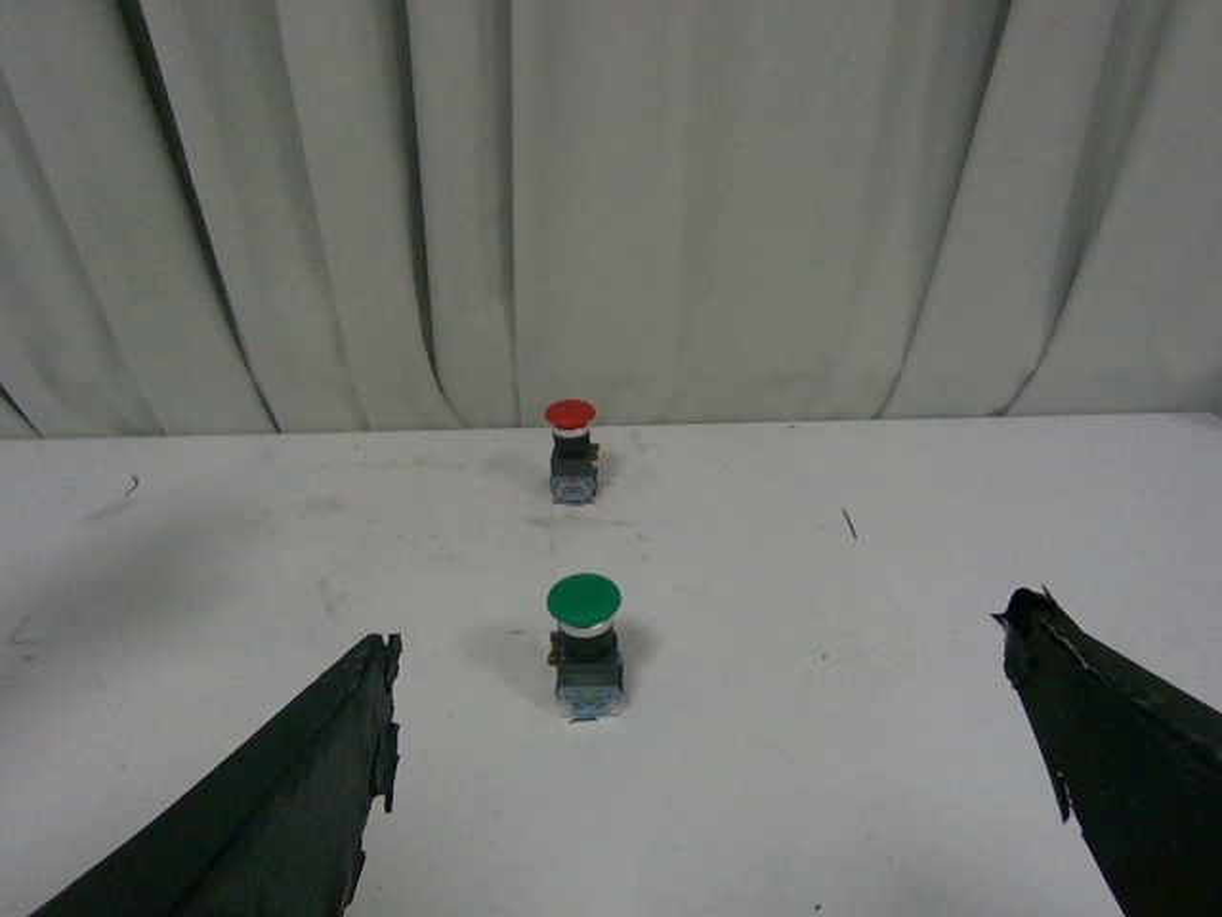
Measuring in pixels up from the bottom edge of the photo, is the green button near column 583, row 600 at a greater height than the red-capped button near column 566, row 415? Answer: no
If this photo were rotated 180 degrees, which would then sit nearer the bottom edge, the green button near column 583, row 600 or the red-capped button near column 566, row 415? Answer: the red-capped button
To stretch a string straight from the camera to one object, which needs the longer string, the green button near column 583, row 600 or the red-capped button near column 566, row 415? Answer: the red-capped button
